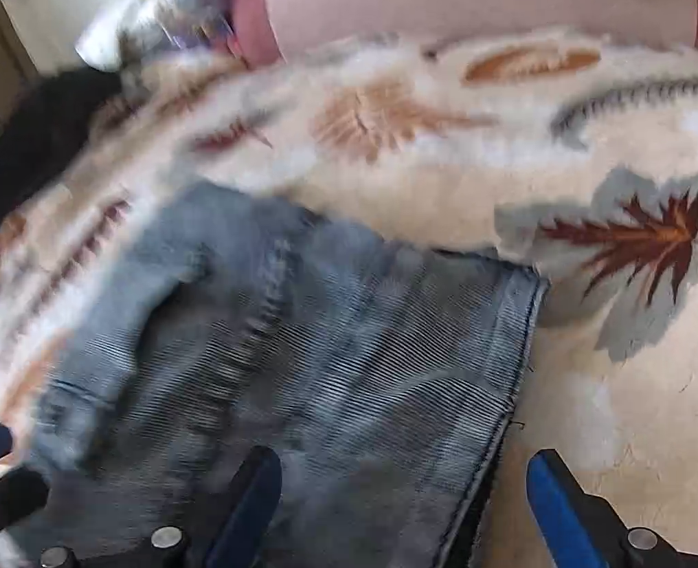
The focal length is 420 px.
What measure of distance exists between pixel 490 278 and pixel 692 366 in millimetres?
102

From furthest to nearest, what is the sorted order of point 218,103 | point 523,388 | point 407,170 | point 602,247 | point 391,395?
1. point 218,103
2. point 407,170
3. point 602,247
4. point 523,388
5. point 391,395

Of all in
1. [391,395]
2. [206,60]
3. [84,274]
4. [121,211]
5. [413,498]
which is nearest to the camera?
[413,498]

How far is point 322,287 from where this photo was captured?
16.5cm

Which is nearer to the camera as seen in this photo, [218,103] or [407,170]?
[407,170]

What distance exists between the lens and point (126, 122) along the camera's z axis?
598 millimetres

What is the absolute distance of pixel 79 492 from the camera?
128 mm

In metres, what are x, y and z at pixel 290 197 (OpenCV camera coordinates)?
(-0.043, -0.063, 0.302)

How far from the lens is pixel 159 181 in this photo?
0.400m

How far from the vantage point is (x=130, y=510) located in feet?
0.405

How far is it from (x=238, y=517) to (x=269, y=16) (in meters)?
0.694

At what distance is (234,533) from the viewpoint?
0.235 feet

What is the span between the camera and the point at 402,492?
11.9 cm

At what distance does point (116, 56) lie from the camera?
0.652 metres

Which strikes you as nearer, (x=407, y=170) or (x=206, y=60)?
(x=407, y=170)

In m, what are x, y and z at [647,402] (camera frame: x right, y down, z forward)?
(0.121, 0.045, 0.135)

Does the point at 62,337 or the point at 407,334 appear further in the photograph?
the point at 62,337

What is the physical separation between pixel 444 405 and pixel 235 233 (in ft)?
0.414

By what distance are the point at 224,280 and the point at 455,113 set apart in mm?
238

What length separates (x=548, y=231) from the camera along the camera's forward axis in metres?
0.213

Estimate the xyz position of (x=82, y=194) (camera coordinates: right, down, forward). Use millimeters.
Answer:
(-326, -118, 434)

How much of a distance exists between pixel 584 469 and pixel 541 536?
0.101 ft

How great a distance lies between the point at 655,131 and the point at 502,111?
0.409 feet
